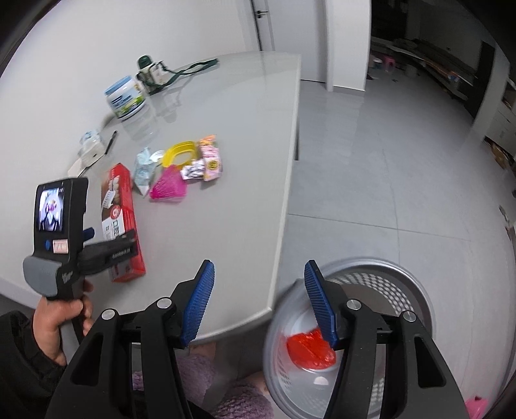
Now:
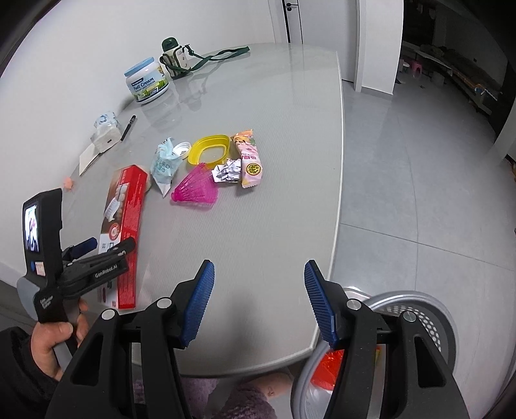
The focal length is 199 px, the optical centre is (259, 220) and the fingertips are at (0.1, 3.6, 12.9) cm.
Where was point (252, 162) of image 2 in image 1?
[212, 160]
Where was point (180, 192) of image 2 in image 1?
[157, 190]
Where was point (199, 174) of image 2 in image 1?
[171, 174]
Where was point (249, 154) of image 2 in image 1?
[210, 154]
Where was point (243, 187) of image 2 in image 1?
[205, 180]
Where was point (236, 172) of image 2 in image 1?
[200, 170]
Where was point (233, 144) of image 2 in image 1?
[198, 148]
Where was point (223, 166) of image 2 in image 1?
[190, 166]
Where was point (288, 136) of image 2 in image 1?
[246, 136]
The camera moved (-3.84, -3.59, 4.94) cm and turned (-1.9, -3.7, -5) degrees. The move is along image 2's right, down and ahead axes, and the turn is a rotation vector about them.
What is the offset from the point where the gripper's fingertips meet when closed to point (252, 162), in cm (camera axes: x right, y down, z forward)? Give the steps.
Same point in image 1: (212, 160)
Lens distortion: too large to triangulate
Estimated depth: about 26.0 cm
Right of the camera = (x - centre x) * depth / focal length = (252 - 259) * 26.0 / 199 = -0.9 cm
Down from the camera = (y - centre y) * depth / focal length = (162 - 220) * 26.0 / 199 = -7.6 cm
Offset = (right, down, depth) - fingertips = (-0.9, -7.6, 26.0) - (0.1, 3.6, 12.9) = (-1.0, -11.2, 13.1) cm
Between the fingers? no
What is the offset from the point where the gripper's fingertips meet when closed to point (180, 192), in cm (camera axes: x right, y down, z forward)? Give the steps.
Same point in image 1: (157, 190)
Lens distortion: too large to triangulate
Estimated depth: about 27.2 cm
Right of the camera: about -11.4 cm
Down from the camera: about -4.0 cm
Offset = (right, down, depth) - fingertips = (-11.4, -4.0, 27.2) - (0.1, 3.6, 12.9) = (-11.5, -7.6, 14.3) cm
Between the fingers? no
